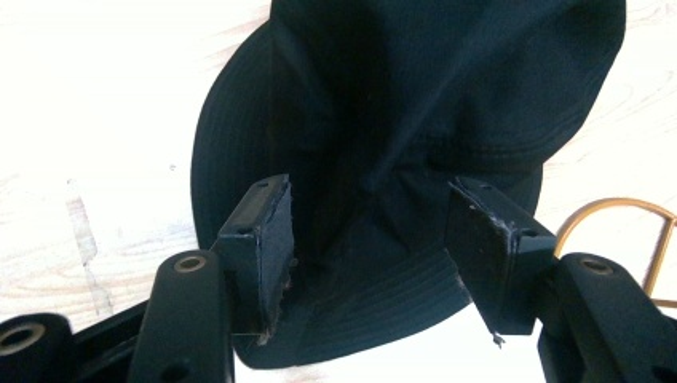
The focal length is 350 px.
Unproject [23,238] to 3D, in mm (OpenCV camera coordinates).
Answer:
(-199, 30, 217)

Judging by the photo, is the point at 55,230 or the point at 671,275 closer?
the point at 55,230

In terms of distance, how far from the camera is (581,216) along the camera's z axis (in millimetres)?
270

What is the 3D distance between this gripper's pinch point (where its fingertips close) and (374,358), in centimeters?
16.0

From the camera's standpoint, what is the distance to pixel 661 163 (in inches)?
11.37

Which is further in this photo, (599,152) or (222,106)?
(599,152)

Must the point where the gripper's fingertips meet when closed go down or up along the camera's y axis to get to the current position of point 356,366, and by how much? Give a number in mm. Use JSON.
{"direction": "down", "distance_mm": 110}

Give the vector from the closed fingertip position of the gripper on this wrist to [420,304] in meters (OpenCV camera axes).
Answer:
(0.044, 0.067, 0.111)

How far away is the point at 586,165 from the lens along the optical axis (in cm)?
27.9

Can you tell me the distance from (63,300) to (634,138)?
0.444m

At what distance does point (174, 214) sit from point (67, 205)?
6.8 centimetres

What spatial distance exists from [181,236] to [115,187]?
56 mm

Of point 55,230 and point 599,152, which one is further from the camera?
point 599,152

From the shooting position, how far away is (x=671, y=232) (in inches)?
10.86

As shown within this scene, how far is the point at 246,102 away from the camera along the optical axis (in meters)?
0.237

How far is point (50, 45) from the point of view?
0.252 m

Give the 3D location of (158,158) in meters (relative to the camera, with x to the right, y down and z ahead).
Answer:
(-0.123, -0.022, 0.237)

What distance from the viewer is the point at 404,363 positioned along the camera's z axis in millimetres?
234

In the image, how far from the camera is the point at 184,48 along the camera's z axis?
26.0cm

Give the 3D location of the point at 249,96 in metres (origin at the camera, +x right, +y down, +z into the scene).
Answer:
(-0.060, -0.065, 0.238)

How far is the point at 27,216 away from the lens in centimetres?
22.1

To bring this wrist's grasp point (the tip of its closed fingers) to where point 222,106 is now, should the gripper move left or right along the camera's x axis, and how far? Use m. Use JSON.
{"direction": "left", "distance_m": 0.089}

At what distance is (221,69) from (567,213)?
11.38 inches

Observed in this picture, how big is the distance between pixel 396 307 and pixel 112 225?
0.192m

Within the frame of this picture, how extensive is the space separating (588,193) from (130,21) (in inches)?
15.11
